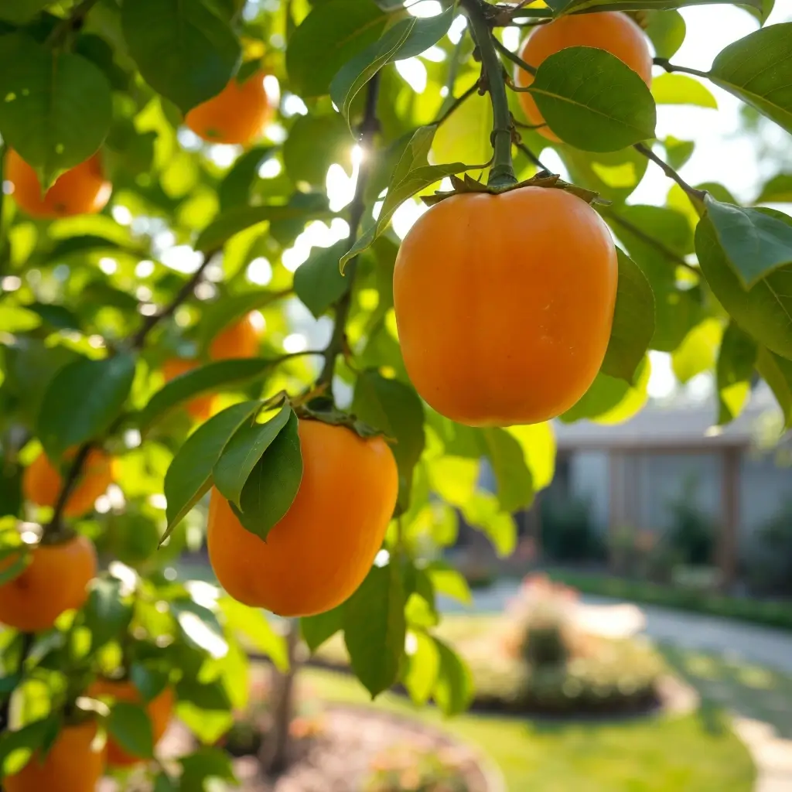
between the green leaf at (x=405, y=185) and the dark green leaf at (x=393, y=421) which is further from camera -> The more distant is the dark green leaf.
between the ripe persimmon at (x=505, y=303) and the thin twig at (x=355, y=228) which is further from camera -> The more distant is the thin twig.
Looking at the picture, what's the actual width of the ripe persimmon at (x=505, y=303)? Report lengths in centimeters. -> The ripe persimmon at (x=505, y=303): about 7.5 centimeters.
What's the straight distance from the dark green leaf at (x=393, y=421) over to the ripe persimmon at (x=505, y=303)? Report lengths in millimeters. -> Around 139 millimeters, point to point.
